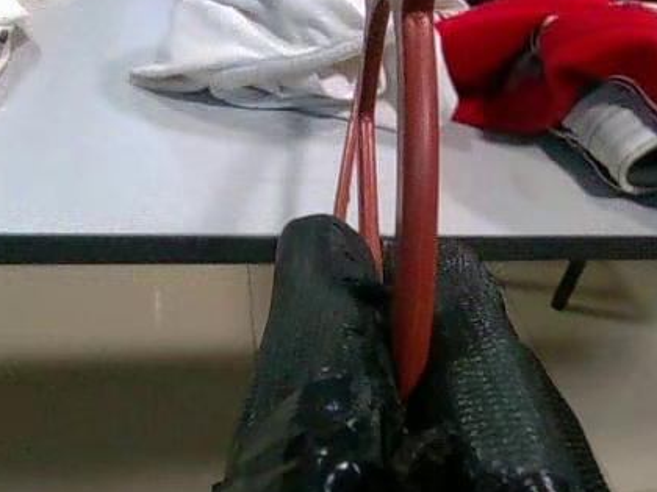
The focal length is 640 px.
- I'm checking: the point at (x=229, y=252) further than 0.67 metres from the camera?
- No.
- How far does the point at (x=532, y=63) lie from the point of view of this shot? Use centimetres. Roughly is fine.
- Looks like 34 centimetres.
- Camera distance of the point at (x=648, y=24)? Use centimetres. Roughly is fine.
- I'd estimate 30 centimetres.
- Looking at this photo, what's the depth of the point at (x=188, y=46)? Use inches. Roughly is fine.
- Approximately 13 inches.
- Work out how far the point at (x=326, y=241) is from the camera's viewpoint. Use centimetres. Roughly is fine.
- 8 centimetres, roughly.
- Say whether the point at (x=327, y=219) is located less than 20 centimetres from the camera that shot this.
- Yes.
